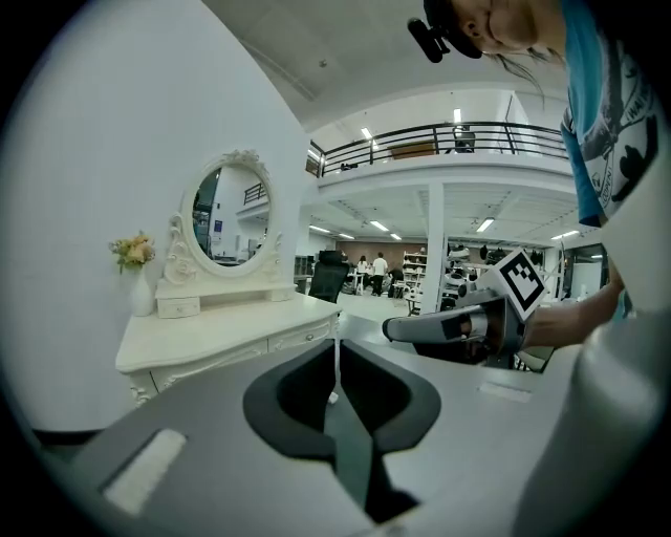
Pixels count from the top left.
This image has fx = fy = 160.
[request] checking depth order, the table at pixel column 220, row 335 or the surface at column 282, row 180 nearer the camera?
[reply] the table at pixel column 220, row 335
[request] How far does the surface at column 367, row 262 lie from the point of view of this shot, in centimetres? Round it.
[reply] 519 centimetres
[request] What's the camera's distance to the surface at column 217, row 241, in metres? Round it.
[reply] 0.70 metres
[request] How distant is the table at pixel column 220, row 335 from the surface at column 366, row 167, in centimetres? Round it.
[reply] 326 centimetres
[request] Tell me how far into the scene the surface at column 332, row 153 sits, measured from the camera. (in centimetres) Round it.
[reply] 348 centimetres
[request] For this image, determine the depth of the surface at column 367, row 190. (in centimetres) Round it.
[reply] 280 centimetres
